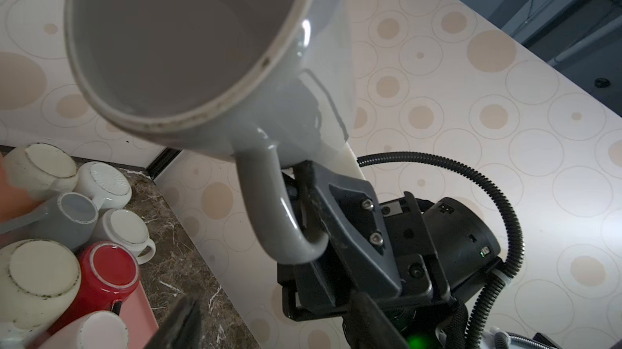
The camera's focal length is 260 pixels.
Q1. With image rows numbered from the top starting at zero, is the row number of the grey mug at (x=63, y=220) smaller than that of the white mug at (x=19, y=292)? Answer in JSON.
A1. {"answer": "yes"}

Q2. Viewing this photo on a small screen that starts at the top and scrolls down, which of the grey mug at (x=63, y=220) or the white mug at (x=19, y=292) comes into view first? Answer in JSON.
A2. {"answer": "the grey mug"}

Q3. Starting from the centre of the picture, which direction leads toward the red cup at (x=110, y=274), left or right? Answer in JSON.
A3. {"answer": "left"}

